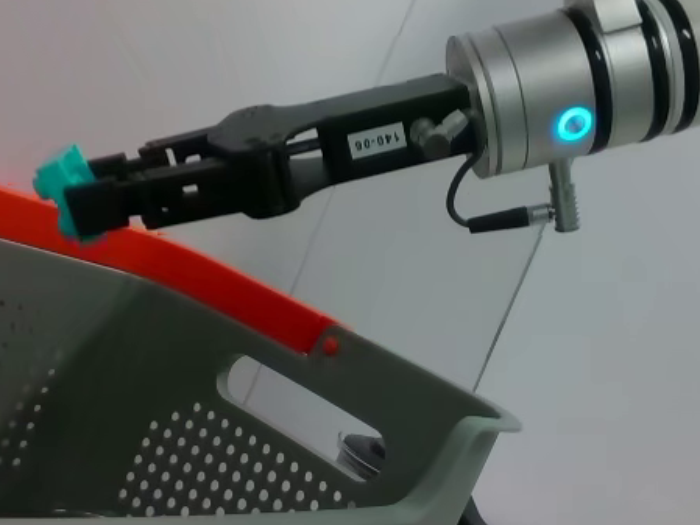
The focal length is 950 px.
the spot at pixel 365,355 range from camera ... 46.5 cm
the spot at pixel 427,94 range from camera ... 36.0 cm
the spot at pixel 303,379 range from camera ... 48.1 cm
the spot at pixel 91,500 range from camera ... 51.2 cm
